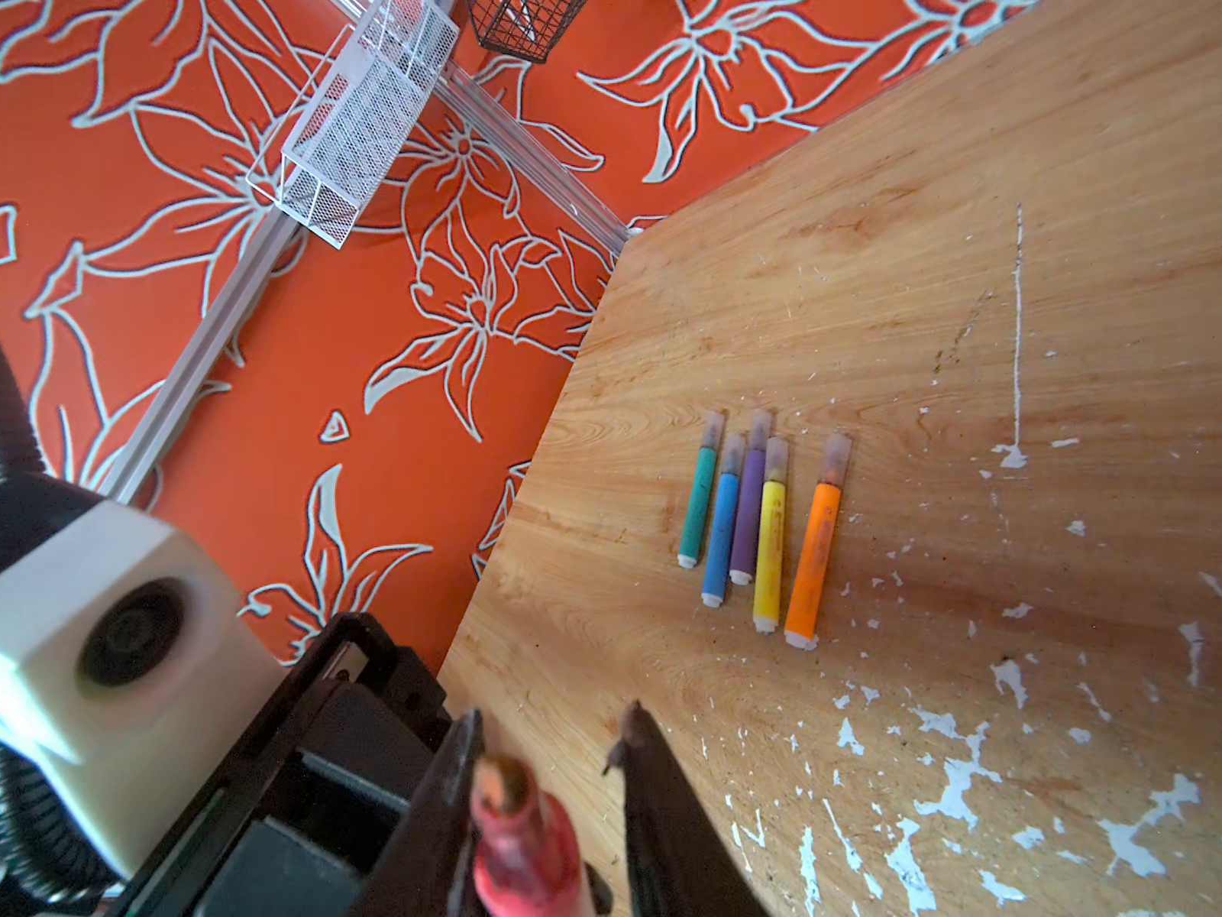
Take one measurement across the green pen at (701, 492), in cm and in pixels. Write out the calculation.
True size ~ 13.7 cm
Edges: (686, 568), (718, 412)
Size in pixels = sqrt((718 - 686)**2 + (568 - 412)**2) = 159 px
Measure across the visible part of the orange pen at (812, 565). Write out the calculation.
True size ~ 13.5 cm
Edges: (798, 646), (837, 433)
Size in pixels = sqrt((837 - 798)**2 + (646 - 433)**2) = 217 px
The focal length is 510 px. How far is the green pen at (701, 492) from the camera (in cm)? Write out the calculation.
Distance = focal length * true size / size in pixels = 510 * 13.7 / 159 = 43.9 cm
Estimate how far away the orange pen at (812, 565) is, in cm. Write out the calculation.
Distance = focal length * true size / size in pixels = 510 * 13.5 / 217 = 31.7 cm
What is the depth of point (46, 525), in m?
0.095
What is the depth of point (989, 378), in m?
0.298
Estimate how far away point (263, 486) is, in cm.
63.3
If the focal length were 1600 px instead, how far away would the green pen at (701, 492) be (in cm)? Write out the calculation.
Distance = focal length * true size / size in pixels = 1600 * 13.7 / 159 = 137.9 cm
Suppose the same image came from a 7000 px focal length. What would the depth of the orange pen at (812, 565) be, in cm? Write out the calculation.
Distance = focal length * true size / size in pixels = 7000 * 13.5 / 217 = 435.5 cm
